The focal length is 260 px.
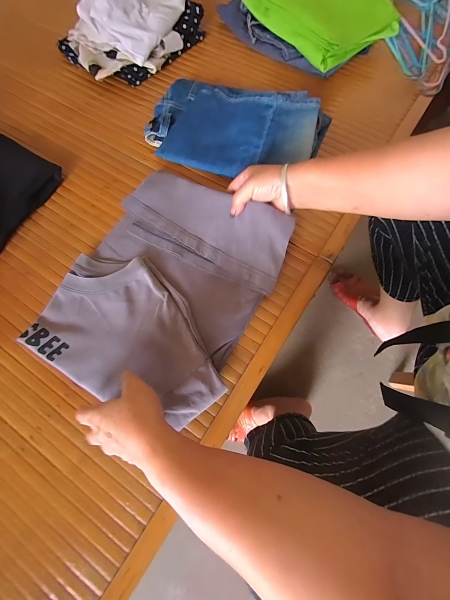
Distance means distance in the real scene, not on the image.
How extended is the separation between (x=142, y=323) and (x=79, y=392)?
0.13 meters

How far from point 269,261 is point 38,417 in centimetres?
38.9

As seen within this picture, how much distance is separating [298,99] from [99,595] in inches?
30.18

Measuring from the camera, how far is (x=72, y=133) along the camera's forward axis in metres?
0.52

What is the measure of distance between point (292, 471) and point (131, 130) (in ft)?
2.03

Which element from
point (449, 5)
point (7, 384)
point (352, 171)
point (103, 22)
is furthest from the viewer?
point (449, 5)

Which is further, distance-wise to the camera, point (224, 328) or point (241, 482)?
point (224, 328)

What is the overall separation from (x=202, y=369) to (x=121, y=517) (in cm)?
20.5

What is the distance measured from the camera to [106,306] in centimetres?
39.6

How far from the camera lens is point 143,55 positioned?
52.4cm

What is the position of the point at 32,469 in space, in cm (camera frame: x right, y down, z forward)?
(-25.0, 22.1, 34.0)

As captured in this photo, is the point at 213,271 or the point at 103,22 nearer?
the point at 213,271

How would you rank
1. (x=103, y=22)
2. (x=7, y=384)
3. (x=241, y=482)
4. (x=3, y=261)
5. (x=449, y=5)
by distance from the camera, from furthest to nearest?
(x=449, y=5)
(x=103, y=22)
(x=3, y=261)
(x=7, y=384)
(x=241, y=482)

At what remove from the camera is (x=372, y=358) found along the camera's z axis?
2.230 ft

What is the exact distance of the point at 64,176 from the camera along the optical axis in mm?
487

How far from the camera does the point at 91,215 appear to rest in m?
0.46

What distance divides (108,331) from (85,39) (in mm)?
610

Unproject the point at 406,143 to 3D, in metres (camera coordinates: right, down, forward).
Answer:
(0.188, -0.162, 0.270)

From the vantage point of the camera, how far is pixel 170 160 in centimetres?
47.3

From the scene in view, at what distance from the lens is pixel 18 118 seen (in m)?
0.54

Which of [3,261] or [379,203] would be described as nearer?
[379,203]

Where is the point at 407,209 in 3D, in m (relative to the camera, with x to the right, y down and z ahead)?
(0.209, -0.104, 0.299)

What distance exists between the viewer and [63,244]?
17.39 inches
